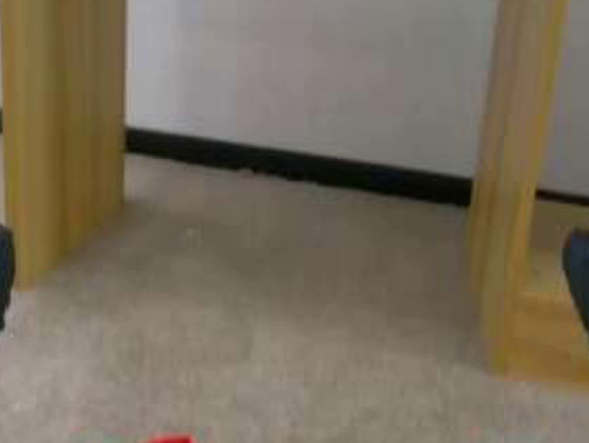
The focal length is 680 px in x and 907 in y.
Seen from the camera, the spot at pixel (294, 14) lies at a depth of 149.5 centimeters.
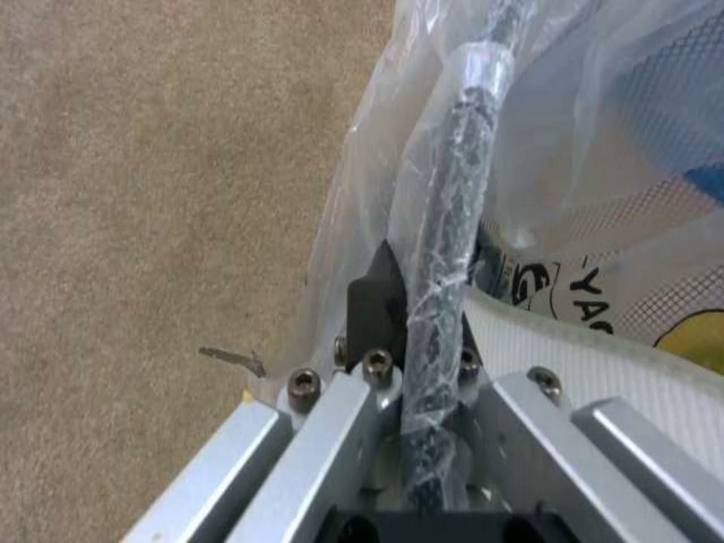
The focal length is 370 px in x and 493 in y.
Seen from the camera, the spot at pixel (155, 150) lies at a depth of 36.9 centimeters.
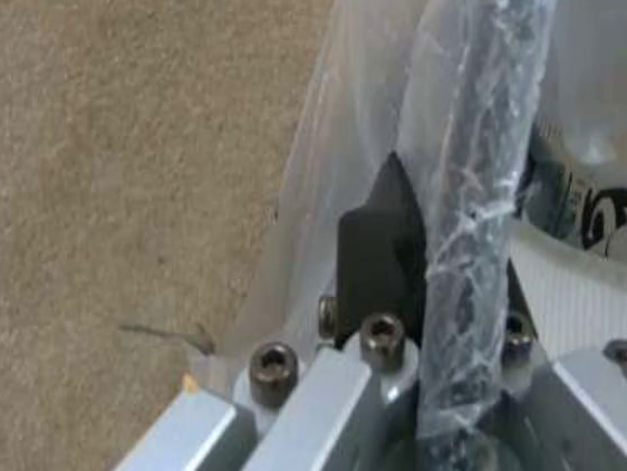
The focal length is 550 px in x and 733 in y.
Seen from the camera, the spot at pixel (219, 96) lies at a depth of 40.0 centimeters.
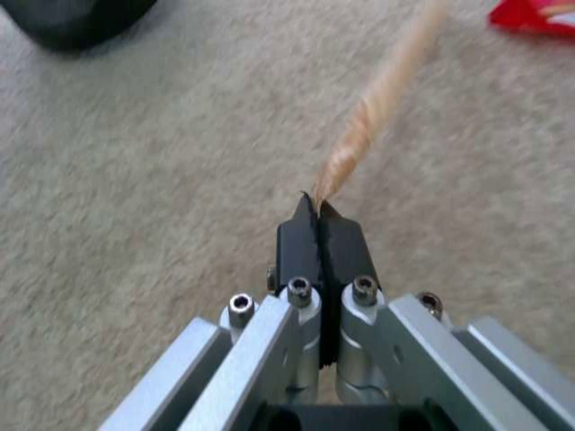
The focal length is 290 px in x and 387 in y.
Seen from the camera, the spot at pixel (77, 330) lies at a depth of 15.8 centimeters.
